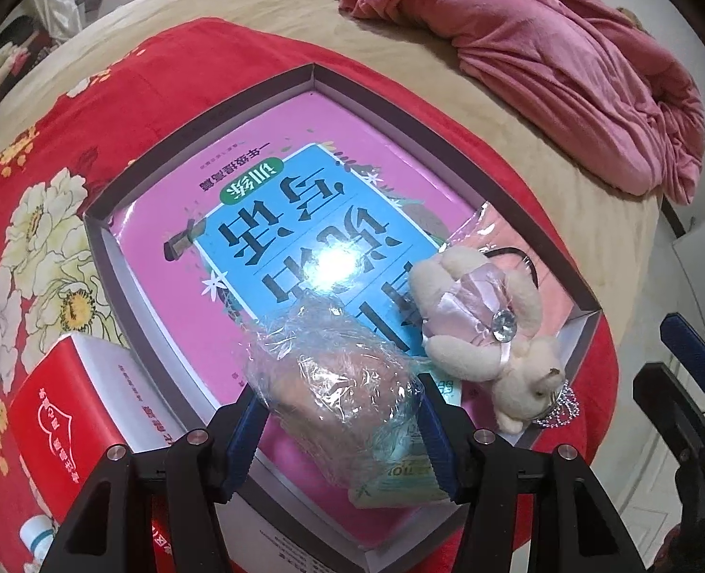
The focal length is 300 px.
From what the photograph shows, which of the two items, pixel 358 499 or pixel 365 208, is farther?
pixel 365 208

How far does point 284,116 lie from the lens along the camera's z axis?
213 mm

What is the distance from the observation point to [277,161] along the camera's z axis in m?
0.199

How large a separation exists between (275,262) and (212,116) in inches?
5.36

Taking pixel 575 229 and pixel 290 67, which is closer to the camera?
pixel 575 229

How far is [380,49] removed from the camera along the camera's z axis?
298 mm

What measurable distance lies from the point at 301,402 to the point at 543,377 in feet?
0.363

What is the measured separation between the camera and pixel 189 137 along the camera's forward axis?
0.601 feet

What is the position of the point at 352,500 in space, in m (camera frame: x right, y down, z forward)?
(0.001, 0.100, 0.112)

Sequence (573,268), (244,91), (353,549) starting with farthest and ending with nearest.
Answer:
(244,91), (573,268), (353,549)

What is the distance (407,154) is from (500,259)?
108 millimetres

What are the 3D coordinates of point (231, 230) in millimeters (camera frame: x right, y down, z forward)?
(-78, -37, 179)

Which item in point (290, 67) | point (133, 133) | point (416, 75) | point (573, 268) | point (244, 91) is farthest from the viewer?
point (416, 75)

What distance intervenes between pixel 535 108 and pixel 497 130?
0.067 metres

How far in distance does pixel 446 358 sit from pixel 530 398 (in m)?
0.050

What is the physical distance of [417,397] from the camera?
102mm

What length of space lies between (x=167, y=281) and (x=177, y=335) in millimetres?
36

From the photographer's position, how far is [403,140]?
208mm

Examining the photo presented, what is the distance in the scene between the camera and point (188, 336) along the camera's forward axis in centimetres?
15.6

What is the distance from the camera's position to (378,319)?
0.168 metres

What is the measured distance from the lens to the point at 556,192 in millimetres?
232

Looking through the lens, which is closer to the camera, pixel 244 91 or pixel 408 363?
pixel 408 363

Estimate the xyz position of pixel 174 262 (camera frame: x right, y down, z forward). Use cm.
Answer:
(-11.6, -1.7, 16.8)
